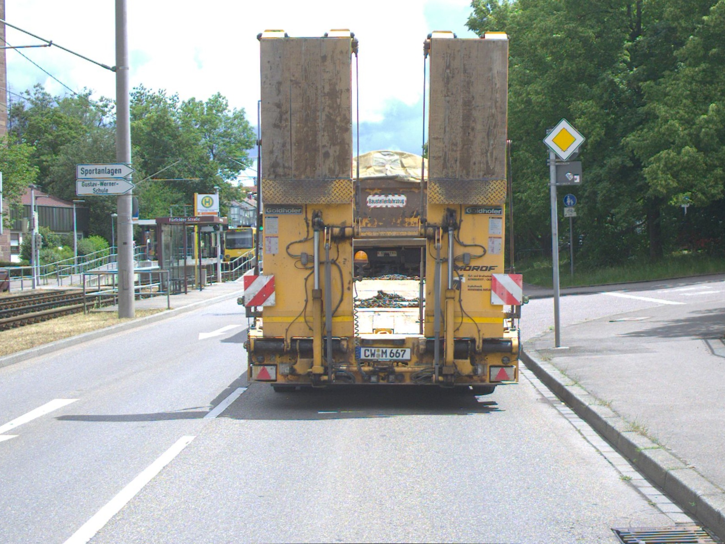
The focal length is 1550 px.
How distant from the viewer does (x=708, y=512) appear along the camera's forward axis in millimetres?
8664

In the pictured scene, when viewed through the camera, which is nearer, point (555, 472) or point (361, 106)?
point (555, 472)

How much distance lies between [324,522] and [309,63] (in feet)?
19.4

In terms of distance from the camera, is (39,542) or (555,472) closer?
(39,542)

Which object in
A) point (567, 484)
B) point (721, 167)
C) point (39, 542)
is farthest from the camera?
point (721, 167)

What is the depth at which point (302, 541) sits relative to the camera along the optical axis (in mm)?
8258

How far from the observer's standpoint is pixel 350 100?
13665mm

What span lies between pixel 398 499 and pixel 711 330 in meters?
14.7

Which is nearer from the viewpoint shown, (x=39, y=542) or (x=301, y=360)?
(x=39, y=542)

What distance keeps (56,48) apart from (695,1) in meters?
19.5

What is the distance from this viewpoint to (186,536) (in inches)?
333

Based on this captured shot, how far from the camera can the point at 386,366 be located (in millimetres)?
13927

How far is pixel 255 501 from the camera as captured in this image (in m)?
9.49

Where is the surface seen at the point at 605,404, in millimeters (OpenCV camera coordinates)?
(2193, 1187, 14015)

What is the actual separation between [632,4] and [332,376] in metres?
38.3

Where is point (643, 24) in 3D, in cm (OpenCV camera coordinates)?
(887, -778, 4900)

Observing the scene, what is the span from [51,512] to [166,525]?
3.05 ft

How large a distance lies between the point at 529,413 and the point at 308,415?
6.64 ft

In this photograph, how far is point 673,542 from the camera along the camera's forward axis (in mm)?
8179

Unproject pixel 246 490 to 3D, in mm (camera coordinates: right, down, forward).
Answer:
(-731, 1373, 9830)

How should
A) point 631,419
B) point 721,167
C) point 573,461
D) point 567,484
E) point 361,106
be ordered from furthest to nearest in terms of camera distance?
point 721,167 → point 361,106 → point 631,419 → point 573,461 → point 567,484

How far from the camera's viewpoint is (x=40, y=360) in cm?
2088

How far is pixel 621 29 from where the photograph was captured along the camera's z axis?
4965 centimetres
